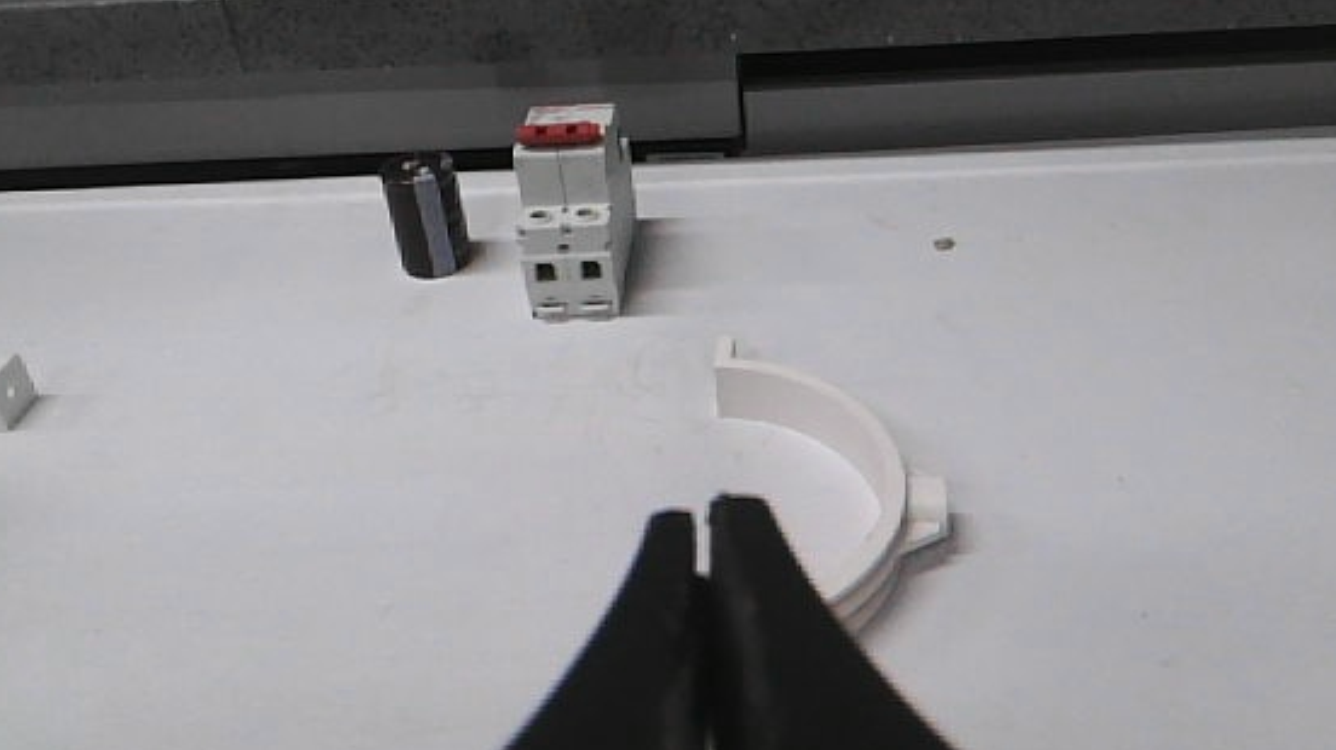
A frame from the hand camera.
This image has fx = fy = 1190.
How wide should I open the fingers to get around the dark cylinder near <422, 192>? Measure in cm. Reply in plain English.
Maybe 2.8 cm.
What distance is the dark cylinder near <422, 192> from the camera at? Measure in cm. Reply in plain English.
Maybe 48.5 cm.
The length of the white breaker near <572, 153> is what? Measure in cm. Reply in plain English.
close to 8.3 cm
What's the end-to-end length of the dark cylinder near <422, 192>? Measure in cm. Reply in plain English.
5.2 cm or so.
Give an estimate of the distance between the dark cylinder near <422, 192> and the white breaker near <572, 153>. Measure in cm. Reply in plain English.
Close to 7.6 cm.
